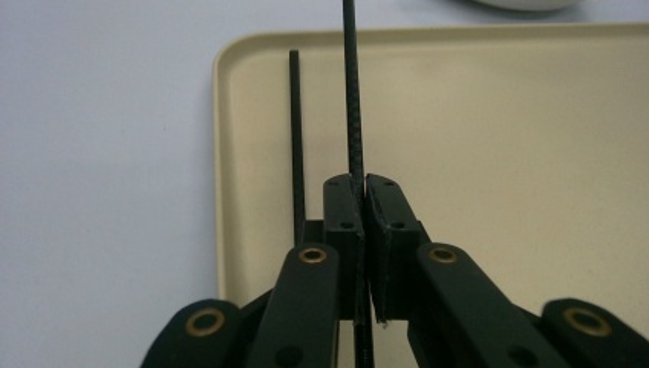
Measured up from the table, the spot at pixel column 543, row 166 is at 0 inches.
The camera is 5 inches above the table.
